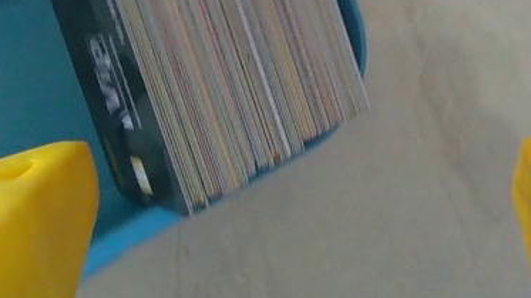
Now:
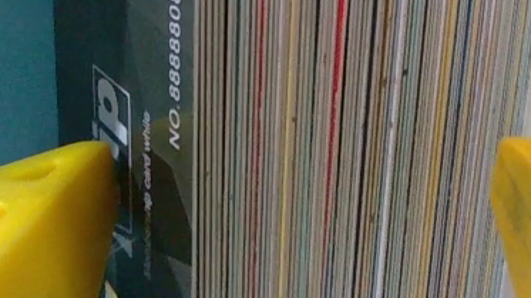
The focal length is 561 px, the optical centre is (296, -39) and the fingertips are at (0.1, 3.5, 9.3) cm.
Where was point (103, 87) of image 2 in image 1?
[92, 45]
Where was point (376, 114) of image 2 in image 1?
out of view
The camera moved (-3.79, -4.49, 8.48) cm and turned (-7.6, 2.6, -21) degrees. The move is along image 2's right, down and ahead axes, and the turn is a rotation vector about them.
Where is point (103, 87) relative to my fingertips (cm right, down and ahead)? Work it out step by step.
In image 1: (92, 45)
Lens distortion: small
Without the rotation = (92, 45) rotated by (7.6, -2.6, 21) degrees = (60, -112)
Parallax in y = -112 - 87 = -199 px
Pixels from centre = -112 - (-39) = -73 px
Depth = (focal length × move down - pixels from centre × move ahead) / parallax = (561 × (-4.49) - (-73) × 8.48) / (-199) = (-2518.89 - (-619.04)) / (-199) = -1899.85 / (-199) = 9.5 cm
Right of the camera = (x - centre x) × depth / focal length = (103 - 296) × 9.5 / 561 = -3.3 cm
Down from the camera = (y - centre y) × depth / focal length = (87 - (-39)) × 9.5 / 561 = 2.1 cm
From the fingertips = (right, down, depth) - fingertips = (-3.3, 2.1, 9.5) - (0.1, 3.5, 9.3) = (-3.4, -1.4, 0.2) cm
Between the fingers? maybe
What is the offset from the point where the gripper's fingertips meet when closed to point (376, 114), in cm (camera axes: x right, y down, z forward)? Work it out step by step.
In image 1: out of view, so can't triangulate
Estimated depth ≈ 8.8 cm
Right of the camera = (x - centre x) × depth / focal length = (376 - 296) × 8.8 / 561 = 1.3 cm
Down from the camera = (y - centre y) × depth / focal length = (114 - (-39)) × 8.8 / 561 = 2.4 cm
From the fingertips = (right, down, depth) - fingertips = (1.3, 2.4, 8.8) - (0.1, 3.5, 9.3) = (1.2, -1.1, -0.5) cm
Between the fingers? maybe
